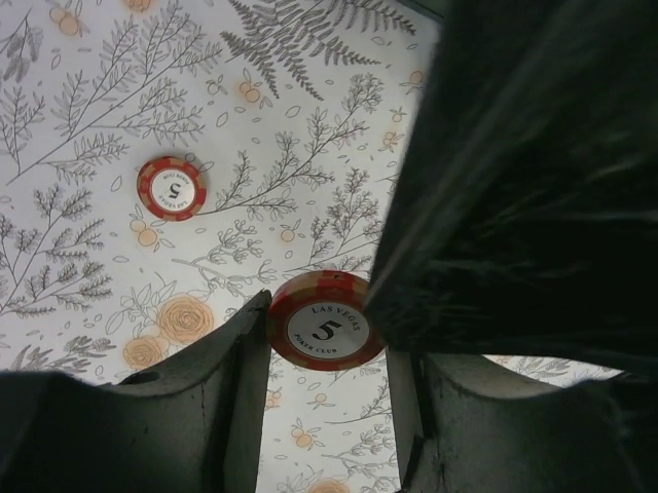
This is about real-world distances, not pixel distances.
need distance the spot at pixel column 255, row 25 to the spot at pixel column 239, row 184
Answer: Roughly 9.8 centimetres.
What distance separates the spot at pixel column 197, row 130 from the camera?
Answer: About 25.5 centimetres.
Compute the depth of the spot at pixel column 239, row 184 in camera coordinates.
Answer: Somewhere near 26.7 centimetres.
